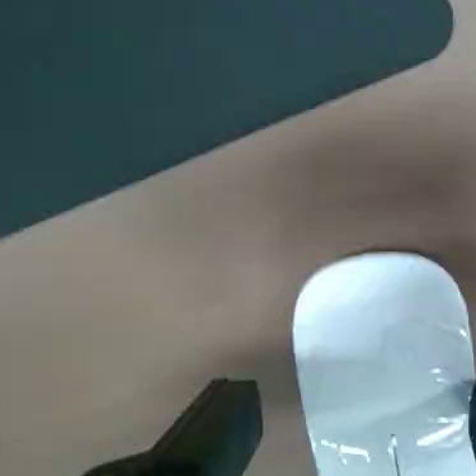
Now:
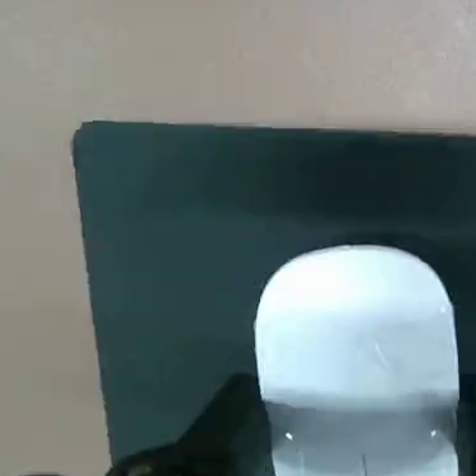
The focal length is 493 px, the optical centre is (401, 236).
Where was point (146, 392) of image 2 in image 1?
out of view
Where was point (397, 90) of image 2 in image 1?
out of view
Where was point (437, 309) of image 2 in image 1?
moved
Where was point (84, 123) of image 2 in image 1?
out of view
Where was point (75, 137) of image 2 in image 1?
out of view
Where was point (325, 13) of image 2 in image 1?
out of view
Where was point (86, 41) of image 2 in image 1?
out of view
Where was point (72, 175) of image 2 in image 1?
out of view
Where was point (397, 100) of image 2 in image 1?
out of view
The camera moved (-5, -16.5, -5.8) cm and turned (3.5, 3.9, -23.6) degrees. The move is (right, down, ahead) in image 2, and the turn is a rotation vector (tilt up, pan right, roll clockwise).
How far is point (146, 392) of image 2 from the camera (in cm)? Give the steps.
Same point in image 1: out of view, so can't triangulate
Estimated depth: about 20.3 cm
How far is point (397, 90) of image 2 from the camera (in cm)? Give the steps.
Same point in image 1: out of view, so can't triangulate
Estimated depth: about 16.8 cm
